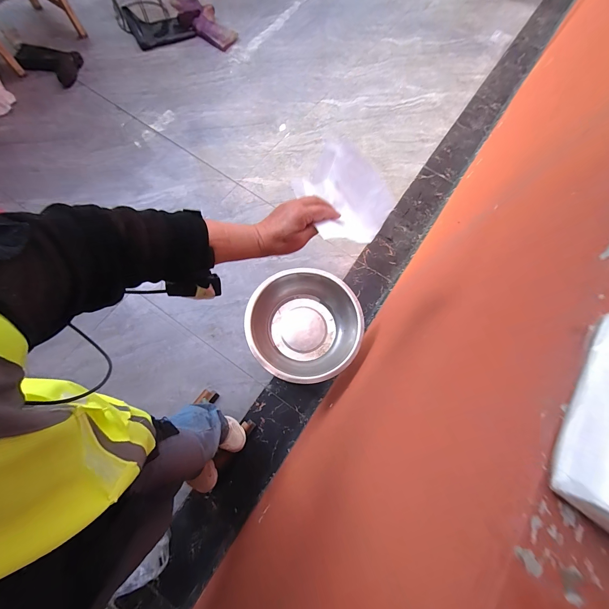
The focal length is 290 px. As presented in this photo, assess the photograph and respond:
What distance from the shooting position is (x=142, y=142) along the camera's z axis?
5.595 feet

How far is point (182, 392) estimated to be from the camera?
4.221 feet

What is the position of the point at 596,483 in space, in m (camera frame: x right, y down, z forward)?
(0.144, 0.088, 0.142)

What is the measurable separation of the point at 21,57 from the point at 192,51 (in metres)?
1.049

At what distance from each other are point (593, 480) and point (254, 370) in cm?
127.6

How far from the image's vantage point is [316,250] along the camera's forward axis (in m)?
1.549

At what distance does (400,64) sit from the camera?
199.0 centimetres

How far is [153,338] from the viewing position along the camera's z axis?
4.379 feet

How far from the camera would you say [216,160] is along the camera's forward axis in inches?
67.85

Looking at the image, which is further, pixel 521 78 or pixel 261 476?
pixel 521 78

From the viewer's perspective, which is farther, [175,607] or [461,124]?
[461,124]

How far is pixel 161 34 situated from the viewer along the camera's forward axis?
76.60 inches

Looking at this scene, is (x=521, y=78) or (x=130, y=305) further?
(x=521, y=78)

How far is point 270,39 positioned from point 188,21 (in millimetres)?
577

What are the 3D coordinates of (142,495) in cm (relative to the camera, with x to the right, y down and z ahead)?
(-24.8, 29.2, 44.1)

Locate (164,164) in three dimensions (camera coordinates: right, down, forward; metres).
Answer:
(-0.825, -0.827, 1.699)

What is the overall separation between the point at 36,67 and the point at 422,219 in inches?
104.20

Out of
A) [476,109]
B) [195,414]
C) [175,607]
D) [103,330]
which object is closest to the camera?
[195,414]

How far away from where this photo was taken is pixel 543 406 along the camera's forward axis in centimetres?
19.6

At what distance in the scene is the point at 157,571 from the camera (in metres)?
1.005

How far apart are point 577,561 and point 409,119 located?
2215mm

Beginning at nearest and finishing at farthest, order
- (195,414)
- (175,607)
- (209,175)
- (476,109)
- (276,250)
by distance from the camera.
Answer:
(276,250) < (195,414) < (175,607) < (209,175) < (476,109)

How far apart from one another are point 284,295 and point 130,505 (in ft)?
2.124
